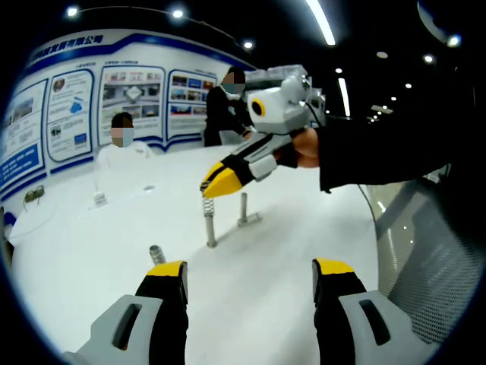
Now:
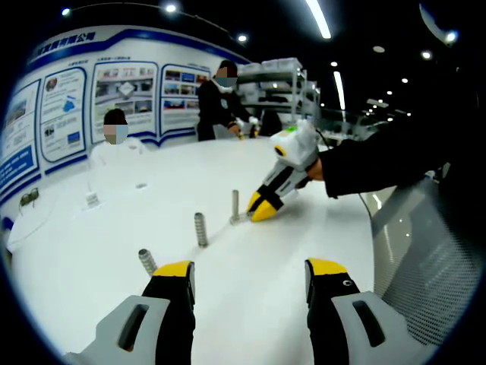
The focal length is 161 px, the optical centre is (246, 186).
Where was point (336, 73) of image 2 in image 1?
[340, 80]
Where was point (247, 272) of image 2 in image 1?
[254, 272]
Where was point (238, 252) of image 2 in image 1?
[245, 253]
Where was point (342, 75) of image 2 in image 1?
[346, 82]
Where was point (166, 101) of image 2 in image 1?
[173, 106]
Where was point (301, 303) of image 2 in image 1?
[307, 303]
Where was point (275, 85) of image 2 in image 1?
hidden
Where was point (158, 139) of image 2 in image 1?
[164, 144]
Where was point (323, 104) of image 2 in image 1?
[328, 111]
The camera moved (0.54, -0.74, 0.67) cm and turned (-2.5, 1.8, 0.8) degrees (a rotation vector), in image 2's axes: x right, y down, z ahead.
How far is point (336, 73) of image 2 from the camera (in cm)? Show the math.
Same point in image 1: (340, 80)
Lens distortion: too large to triangulate
Estimated depth ≈ 340.7 cm
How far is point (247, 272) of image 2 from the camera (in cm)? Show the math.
Same point in image 1: (254, 272)
Lens distortion: too large to triangulate
Estimated depth ≈ 19.1 cm
